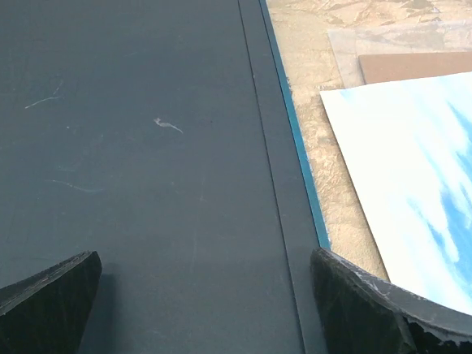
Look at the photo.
fingertips → the board seen at 442,65 (inches):
10.0
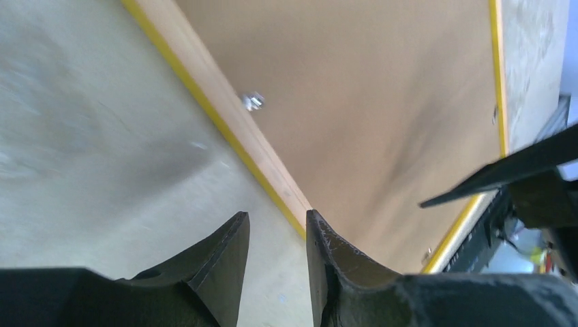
fingertips → the brown board seen at 382,102 (inches):
6.2
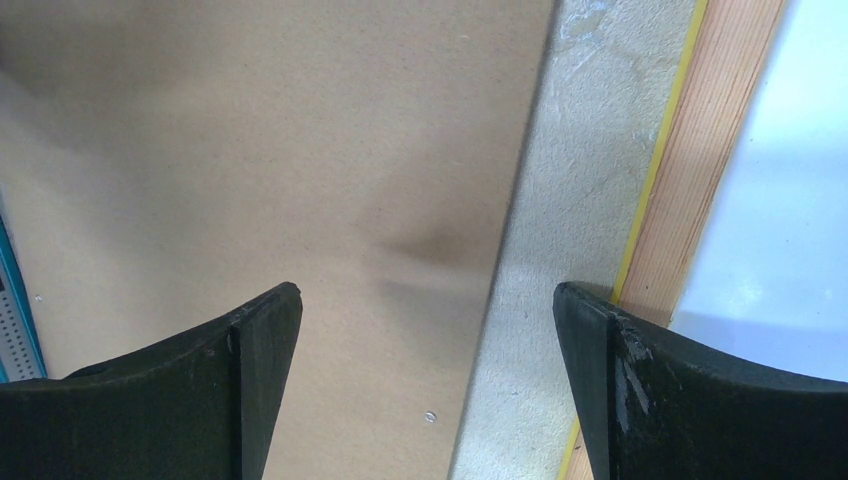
fingertips → the pale sheet seen at 790,180 (inches):
4.3
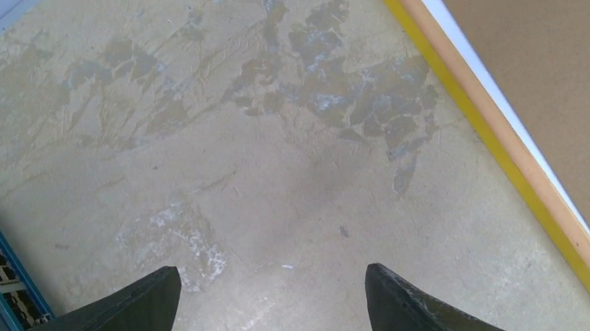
fingertips → the brown backing board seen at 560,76 (inches):
11.8
